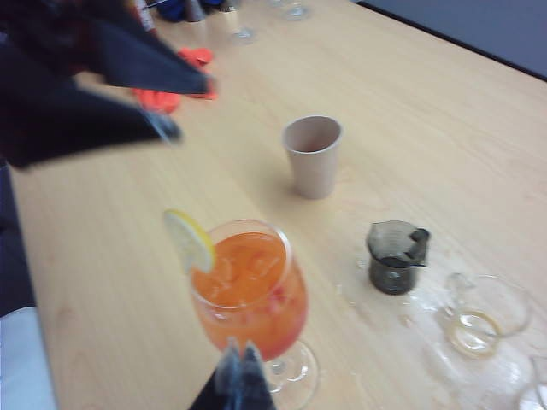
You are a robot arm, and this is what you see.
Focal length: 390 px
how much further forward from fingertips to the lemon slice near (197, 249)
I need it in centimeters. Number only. 12.7
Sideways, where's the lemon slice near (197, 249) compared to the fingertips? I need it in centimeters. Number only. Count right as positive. -4.4
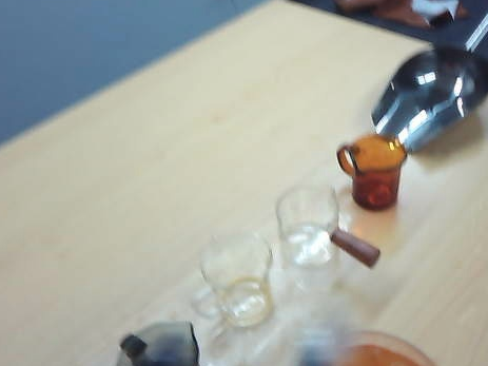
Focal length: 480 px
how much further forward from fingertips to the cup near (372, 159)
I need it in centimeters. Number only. 37.4
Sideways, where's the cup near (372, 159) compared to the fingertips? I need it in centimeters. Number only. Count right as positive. 9.6
